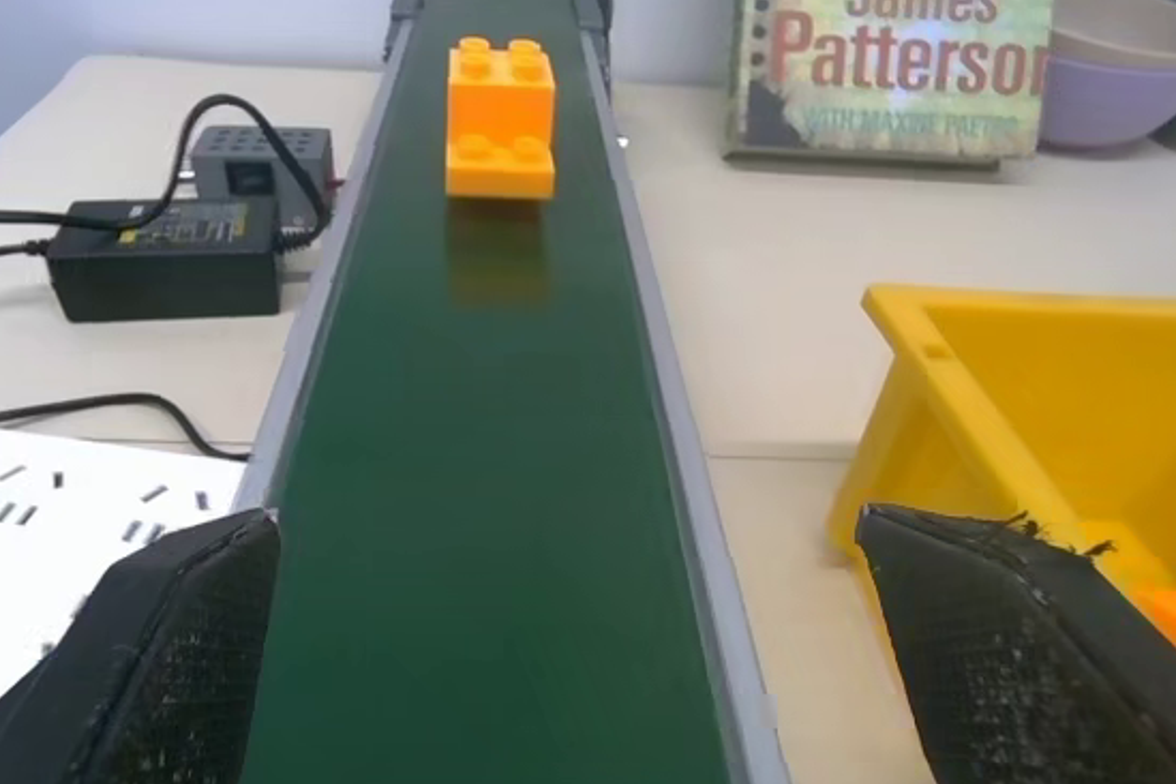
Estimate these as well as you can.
Q: What's the block at column 500, row 121's width? Report lengths in cm. No need to be exact.
A: 3
